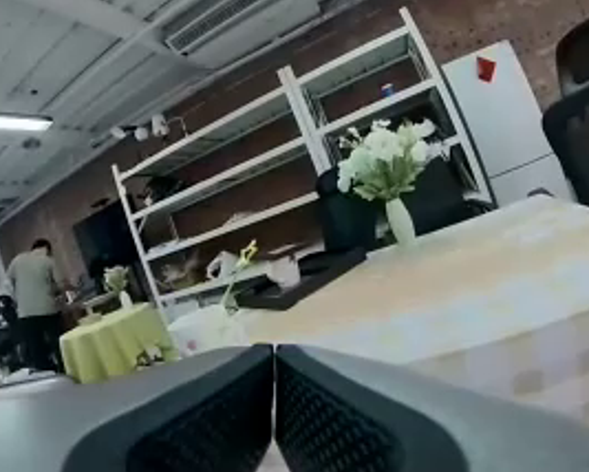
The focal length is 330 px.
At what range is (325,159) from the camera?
2272 millimetres

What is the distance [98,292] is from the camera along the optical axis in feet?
12.02

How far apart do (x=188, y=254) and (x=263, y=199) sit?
2.978ft

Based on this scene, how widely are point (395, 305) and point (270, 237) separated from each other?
8.811ft

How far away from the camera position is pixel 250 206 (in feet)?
10.55

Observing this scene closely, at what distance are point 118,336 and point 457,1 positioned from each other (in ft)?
11.61

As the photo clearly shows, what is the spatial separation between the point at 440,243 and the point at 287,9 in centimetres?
248.8

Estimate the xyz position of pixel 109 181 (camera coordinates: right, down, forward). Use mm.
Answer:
(-2327, -629, 3796)

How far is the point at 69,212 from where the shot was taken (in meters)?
4.15

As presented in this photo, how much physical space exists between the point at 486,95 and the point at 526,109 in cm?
28.4

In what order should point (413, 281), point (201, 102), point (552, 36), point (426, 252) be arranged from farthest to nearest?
1. point (201, 102)
2. point (552, 36)
3. point (426, 252)
4. point (413, 281)

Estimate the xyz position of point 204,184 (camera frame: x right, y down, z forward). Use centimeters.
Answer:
(-75.8, -42.5, 269.7)

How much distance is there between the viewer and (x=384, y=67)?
2570 millimetres

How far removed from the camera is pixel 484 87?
191.1cm

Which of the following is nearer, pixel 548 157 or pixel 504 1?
pixel 548 157

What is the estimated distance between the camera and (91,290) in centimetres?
371.6

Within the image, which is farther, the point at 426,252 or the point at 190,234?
the point at 190,234

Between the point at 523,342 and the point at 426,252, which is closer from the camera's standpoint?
the point at 523,342

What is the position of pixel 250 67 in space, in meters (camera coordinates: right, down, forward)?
(-0.428, -1.648, 2.975)

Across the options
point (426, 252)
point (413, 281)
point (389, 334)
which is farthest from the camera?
point (426, 252)

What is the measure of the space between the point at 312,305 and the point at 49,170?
5.06m

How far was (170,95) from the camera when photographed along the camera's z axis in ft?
10.58

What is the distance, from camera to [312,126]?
7.409 feet
